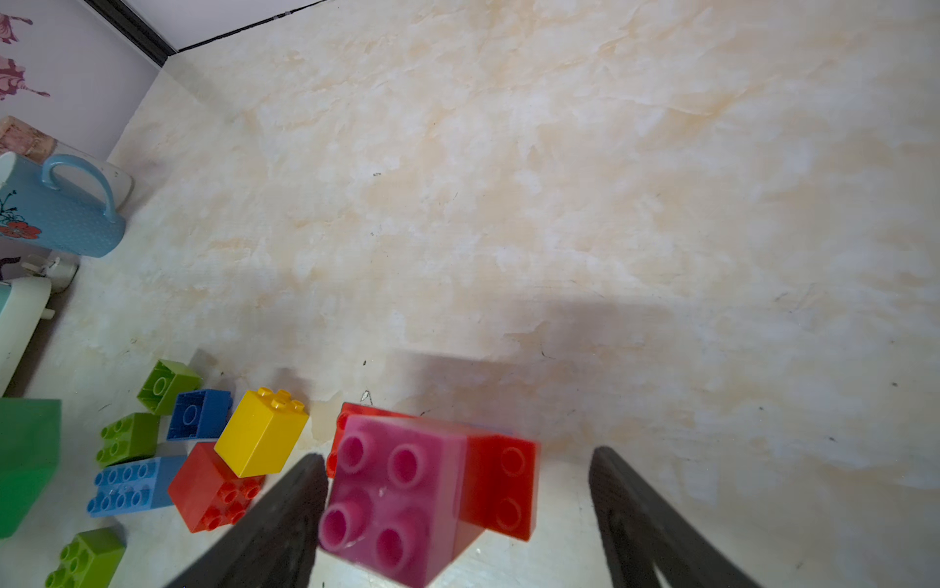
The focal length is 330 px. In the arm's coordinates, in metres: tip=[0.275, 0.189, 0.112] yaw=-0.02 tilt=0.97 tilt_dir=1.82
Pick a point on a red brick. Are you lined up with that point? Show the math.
Red brick: pixel (503, 489)
Where the gripper would land if it went straight down: (460, 470)
Gap right in the image ≈ 0.002 m
Gap up in the image ≈ -0.007 m
Image right, in the arm's axes = (cos(yaw), sin(yaw)) = (cos(-0.02), sin(-0.02)) = (1.000, -0.020)
Image up, in the arm's axes = (-sin(yaw), cos(yaw)) = (0.020, 1.000)
Move = gap right × image right + gap up × image up = 0.002 × (1.000, -0.020) + (-0.007) × (0.020, 1.000) = (0.002, -0.007) m
Goal = tip + move = (0.275, 0.189) + (0.002, -0.007) = (0.277, 0.182) m
Length of the move = √(0.002² + (-0.007)²) = 0.007 m
Lined up (within 0.02 m)? 0.007 < 0.02, so yes
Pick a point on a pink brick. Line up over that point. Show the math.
Pink brick: pixel (392, 489)
Where the gripper would land if it went straight down: (460, 470)
Gap right in the image ≈ -0.012 m
Gap up in the image ≈ -0.003 m
Image right, in the arm's axes = (cos(yaw), sin(yaw)) = (cos(-0.02), sin(-0.02)) = (1.000, -0.020)
Image up, in the arm's axes = (-sin(yaw), cos(yaw)) = (0.020, 1.000)
Move = gap right × image right + gap up × image up = -0.012 × (1.000, -0.020) + (-0.003) × (0.020, 1.000) = (-0.012, -0.003) m
Goal = tip + move = (0.275, 0.189) + (-0.012, -0.003) = (0.263, 0.186) m
Length of the move = √((-0.012)² + (-0.003)²) = 0.012 m
Lined up before the move (within 0.02 m)? 0.012 < 0.02, so yes
